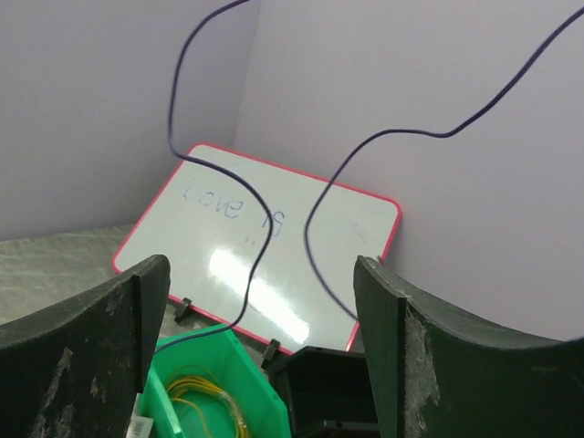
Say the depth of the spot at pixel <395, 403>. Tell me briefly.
Depth: 9.8 cm.
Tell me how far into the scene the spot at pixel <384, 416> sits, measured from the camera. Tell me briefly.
About 10.9 cm from the camera.
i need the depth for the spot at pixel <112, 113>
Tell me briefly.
71.3 cm, roughly.
